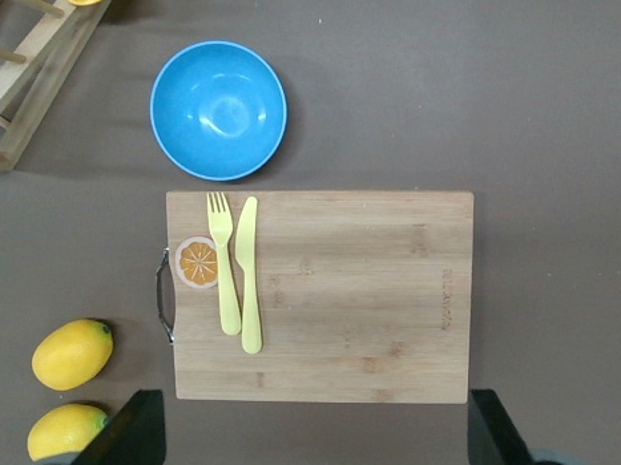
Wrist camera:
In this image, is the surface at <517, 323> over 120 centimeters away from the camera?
nope
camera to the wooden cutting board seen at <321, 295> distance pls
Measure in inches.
approximately 22.1 inches
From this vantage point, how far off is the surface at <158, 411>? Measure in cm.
approximately 15.2 centimeters
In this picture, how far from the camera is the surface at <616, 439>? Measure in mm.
approximately 568 millimeters
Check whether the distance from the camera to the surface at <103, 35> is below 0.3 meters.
nope
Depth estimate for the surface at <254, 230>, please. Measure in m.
approximately 0.556 meters
